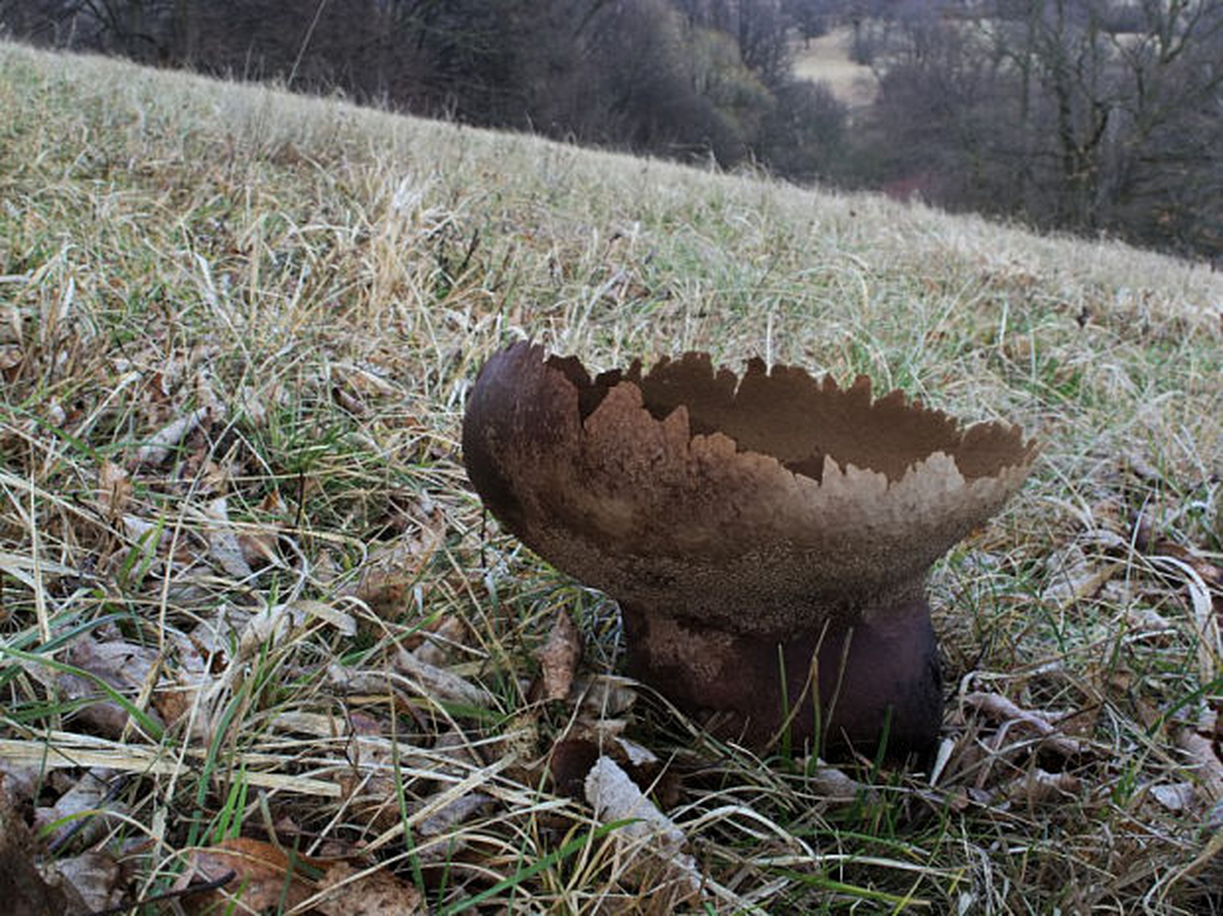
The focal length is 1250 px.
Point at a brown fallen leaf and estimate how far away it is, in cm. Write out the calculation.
Position in the image: (644, 834)
Edges: (594, 764), (691, 897)
Size in the image = √((691 - 594)² + (897 - 764)²) = 165 px
True size ≈ 3.4 cm
Depth = focal length · true size / size in the image = 1250 · 3.4 / 165 = 25.8 cm
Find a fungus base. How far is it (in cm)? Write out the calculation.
Position in the image: (799, 678)
Edges: (630, 662), (941, 693)
Size in the image = √((941 - 630)² + (693 - 662)²) = 313 px
True size ≈ 7.0 cm
Depth = focal length · true size / size in the image = 1250 · 7.0 / 313 = 28.0 cm
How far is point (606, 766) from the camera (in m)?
0.27
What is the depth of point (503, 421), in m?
0.26
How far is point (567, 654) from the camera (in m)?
0.31
